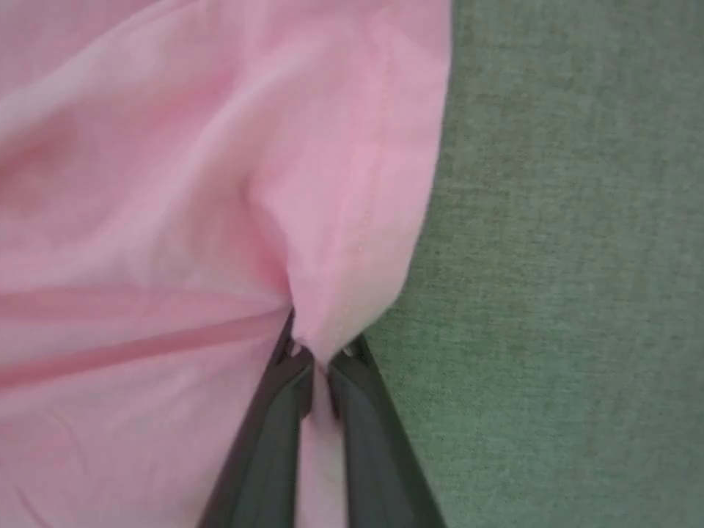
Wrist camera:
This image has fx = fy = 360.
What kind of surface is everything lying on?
A greyish-green woven fabric surface
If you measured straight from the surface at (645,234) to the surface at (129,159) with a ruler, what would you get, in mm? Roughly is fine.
141 mm.
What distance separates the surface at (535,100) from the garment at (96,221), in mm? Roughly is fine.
116 mm.
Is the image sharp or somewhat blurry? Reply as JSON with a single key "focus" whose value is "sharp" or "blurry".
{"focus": "blurry"}
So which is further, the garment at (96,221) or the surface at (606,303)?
The surface at (606,303).
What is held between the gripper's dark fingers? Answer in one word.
Cloth
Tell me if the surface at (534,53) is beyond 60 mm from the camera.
Yes.
